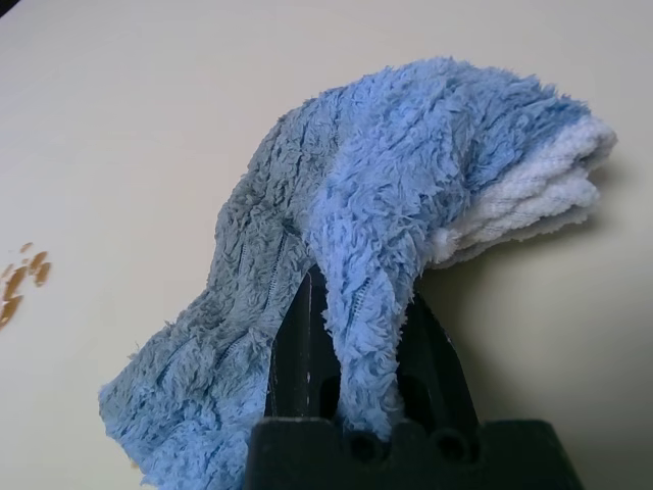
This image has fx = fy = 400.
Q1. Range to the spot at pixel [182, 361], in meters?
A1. roughly 0.107 m

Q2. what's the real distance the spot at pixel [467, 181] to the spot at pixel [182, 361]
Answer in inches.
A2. roughly 3.4 in

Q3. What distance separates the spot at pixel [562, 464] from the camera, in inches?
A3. roughly 2.3 in

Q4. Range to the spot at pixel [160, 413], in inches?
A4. roughly 4.1 in

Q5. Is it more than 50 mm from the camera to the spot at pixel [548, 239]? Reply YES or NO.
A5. YES

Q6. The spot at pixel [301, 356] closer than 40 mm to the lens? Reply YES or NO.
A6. NO

